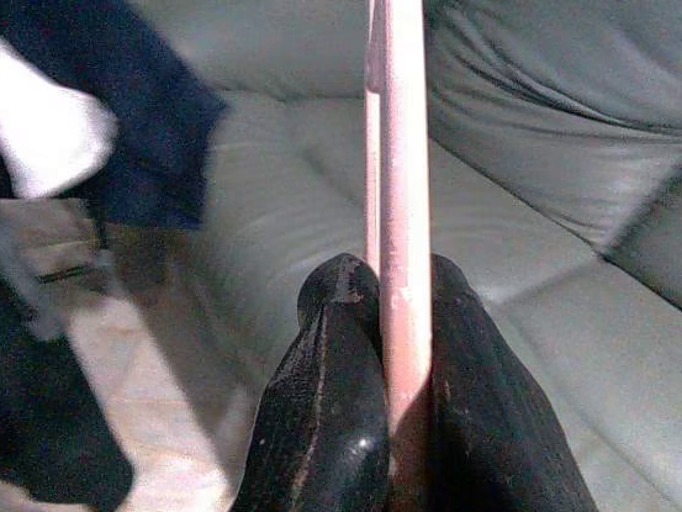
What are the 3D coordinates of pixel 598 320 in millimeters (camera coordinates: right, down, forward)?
(306, 76, 586)

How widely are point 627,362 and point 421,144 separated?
0.569 metres

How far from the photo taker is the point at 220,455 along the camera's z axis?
79.0 cm

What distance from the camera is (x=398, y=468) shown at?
63 mm

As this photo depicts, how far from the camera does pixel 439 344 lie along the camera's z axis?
0.066 m

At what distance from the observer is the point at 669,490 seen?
43.9 centimetres

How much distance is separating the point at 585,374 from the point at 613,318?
4.58 inches

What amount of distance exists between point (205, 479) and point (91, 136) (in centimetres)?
57.7

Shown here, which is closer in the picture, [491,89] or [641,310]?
[641,310]

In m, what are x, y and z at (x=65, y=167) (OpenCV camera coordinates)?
(-0.206, -0.067, 0.370)

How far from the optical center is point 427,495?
0.207 feet

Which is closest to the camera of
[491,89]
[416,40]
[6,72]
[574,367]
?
[416,40]

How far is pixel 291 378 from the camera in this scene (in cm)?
6.4

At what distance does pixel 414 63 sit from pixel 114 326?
3.156 feet

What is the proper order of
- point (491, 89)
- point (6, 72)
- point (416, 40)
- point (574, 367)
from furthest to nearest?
point (491, 89) > point (574, 367) > point (6, 72) > point (416, 40)

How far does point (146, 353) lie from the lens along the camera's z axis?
2.927 feet

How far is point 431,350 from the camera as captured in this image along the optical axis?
6.6 centimetres

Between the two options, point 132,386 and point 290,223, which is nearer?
point 290,223

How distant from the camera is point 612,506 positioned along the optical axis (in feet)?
1.353

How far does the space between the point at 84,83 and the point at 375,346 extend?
1.262 ft

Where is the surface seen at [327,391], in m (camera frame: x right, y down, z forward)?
(-0.002, 0.016, 0.059)

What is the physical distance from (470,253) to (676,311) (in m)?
0.277

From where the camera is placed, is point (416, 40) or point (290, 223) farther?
point (290, 223)
